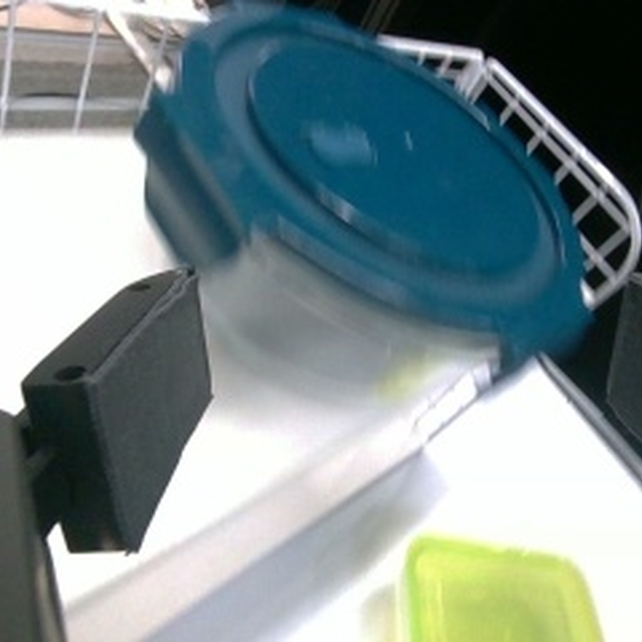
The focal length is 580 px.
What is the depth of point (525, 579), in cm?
39.0
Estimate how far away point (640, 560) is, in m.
0.519
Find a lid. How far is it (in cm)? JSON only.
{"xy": [365, 169], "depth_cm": 17.2}
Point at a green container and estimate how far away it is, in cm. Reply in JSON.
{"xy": [488, 592], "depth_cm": 37.1}
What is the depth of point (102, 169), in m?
0.479
